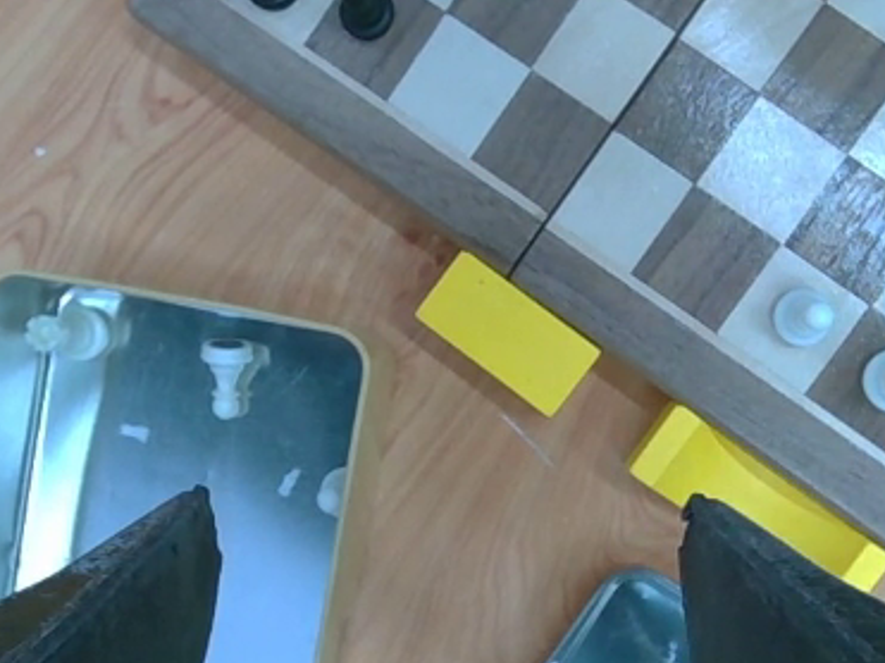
- width (the yellow block seen at (478, 311)): 2.3cm.
- the yellow block seen at (478, 311) max extent: 5.0cm.
- the yellow block seen at (478, 311) depth estimate: 30.0cm.
- 3D dist the board seen at (695, 91) to the yellow block seen at (478, 311): 8.7cm.
- the board seen at (695, 91) distance to camera: 29.0cm.
